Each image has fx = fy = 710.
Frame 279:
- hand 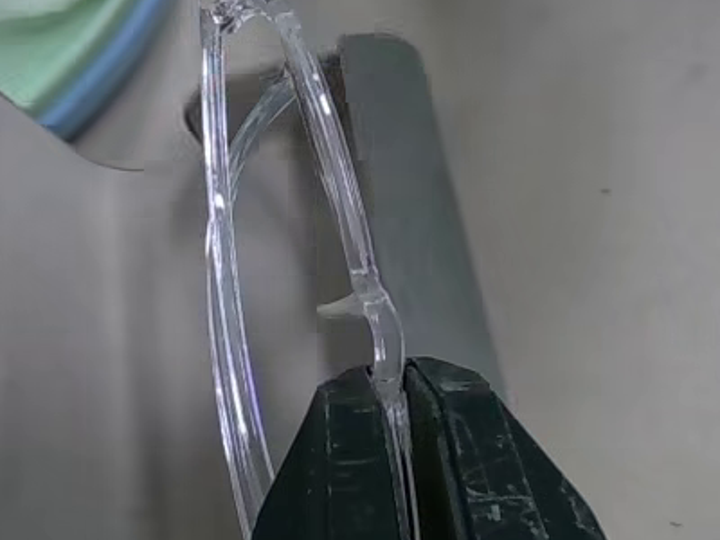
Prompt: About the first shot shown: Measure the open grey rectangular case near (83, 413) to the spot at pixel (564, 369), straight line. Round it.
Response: 0.10 m.

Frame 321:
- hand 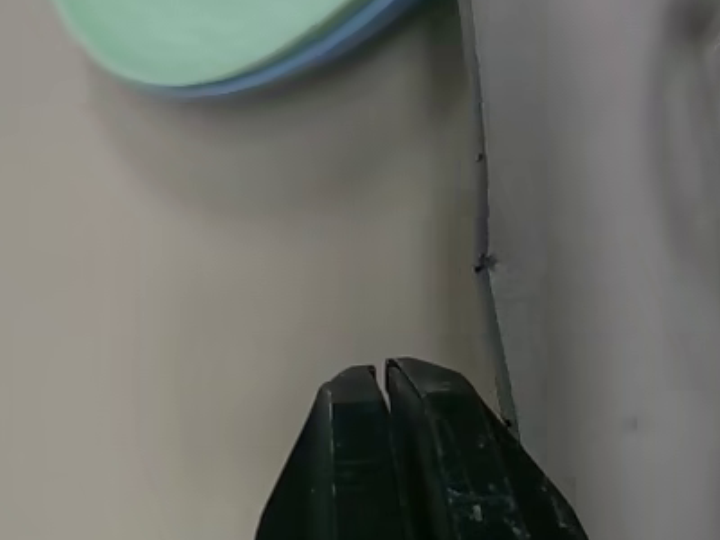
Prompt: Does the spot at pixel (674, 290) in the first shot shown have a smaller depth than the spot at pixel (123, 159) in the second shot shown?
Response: Yes.

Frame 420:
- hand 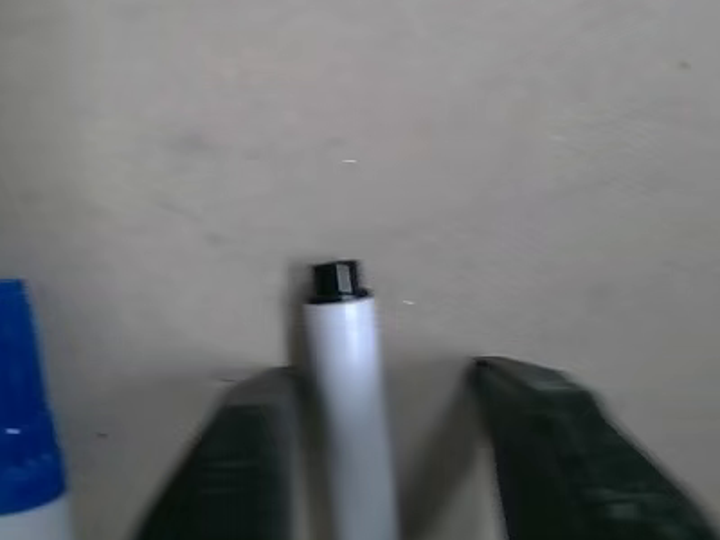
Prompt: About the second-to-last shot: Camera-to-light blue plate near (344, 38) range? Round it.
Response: 0.16 m.

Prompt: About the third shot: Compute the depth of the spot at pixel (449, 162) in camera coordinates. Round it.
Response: 0.11 m.

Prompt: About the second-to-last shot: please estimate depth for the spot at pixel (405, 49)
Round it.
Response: 0.16 m.

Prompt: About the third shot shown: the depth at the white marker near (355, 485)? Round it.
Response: 0.10 m.

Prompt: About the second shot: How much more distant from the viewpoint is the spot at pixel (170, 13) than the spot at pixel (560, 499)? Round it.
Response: 0.14 m.

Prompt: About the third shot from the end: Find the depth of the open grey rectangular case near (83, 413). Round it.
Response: 0.15 m.

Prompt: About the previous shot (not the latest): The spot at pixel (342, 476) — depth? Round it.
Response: 0.07 m.

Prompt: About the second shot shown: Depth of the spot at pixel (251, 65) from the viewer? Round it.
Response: 0.18 m.

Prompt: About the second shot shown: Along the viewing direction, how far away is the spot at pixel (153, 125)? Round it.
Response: 0.22 m.

